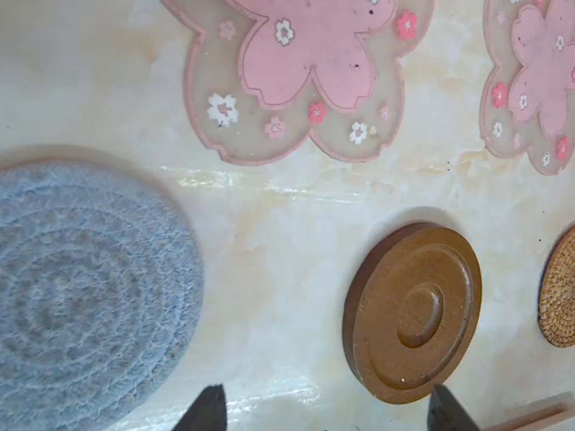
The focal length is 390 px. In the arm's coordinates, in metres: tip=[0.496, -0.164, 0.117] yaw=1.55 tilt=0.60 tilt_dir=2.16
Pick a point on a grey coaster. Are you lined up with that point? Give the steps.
Grey coaster: pixel (45, 291)
Spot straight below the gripper: (214, 269)
Offset right in the picture ≈ -0.065 m
Offset up in the picture ≈ 0.006 m (measured in the arm's xy plane; from this camera angle, the point appears below the landing spot)
Picture right, in the arm's axes = (cos(yaw), sin(yaw)) = (cos(1.55), sin(1.55)) = (0.021, 1.000)
Picture up, in the arm's axes = (-sin(yaw), cos(yaw)) = (-1.000, 0.021)
Move = offset right × picture right + offset up × picture up = -0.065 × (0.021, 1.000) + 0.006 × (-1.000, 0.021) = (-0.007, -0.065) m
Goal = tip + move = (0.496, -0.164) + (-0.007, -0.065) = (0.489, -0.229) m
Length of the move = √((-0.007)² + (-0.065)²) = 0.065 m
Lined up (within 0.02 m)? 0.065 ≥ 0.02, so no
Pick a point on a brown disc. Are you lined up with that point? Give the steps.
Brown disc: pixel (412, 298)
Spot straight below the gripper: (214, 269)
Offset right in the picture ≈ 0.123 m
Offset up in the picture ≈ -0.038 m
Picture right, in the arm's axes = (cos(yaw), sin(yaw)) = (cos(1.55), sin(1.55)) = (0.021, 1.000)
Picture up, in the arm's axes = (-sin(yaw), cos(yaw)) = (-1.000, 0.021)
Move = offset right × picture right + offset up × picture up = 0.123 × (0.021, 1.000) + (-0.038) × (-1.000, 0.021) = (0.041, 0.122) m
Goal = tip + move = (0.496, -0.164) + (0.041, 0.122) = (0.537, -0.042) m
Length of the move = √(0.041² + 0.122²) = 0.129 m
Lined up (within 0.02 m)? 0.129 ≥ 0.02, so no
